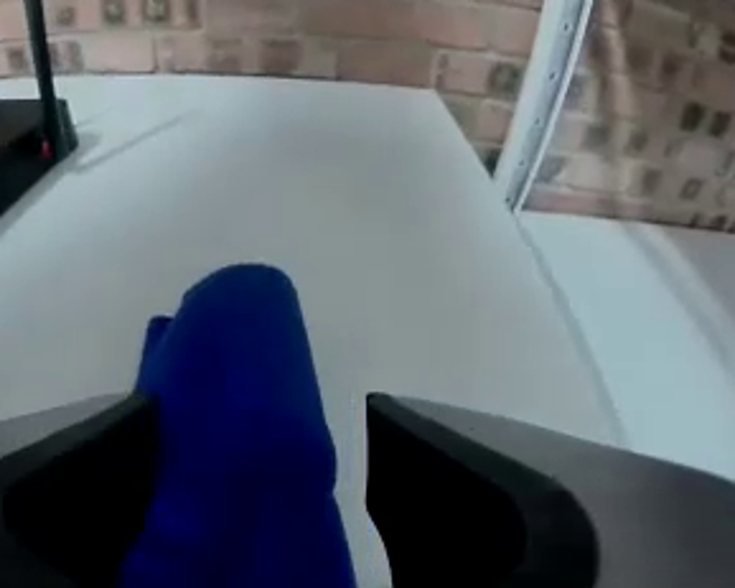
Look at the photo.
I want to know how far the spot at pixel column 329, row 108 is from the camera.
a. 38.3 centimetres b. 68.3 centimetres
a.
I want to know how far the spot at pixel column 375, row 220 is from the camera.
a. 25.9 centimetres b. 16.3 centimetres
a.
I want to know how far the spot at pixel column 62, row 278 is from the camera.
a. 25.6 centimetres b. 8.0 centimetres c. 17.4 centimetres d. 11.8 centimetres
c.
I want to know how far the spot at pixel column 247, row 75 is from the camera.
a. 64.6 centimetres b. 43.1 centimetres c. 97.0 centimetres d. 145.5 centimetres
b.
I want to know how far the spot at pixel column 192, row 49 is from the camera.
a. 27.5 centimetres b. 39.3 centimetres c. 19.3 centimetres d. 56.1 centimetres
b.
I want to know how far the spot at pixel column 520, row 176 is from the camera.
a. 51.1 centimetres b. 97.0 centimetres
a.
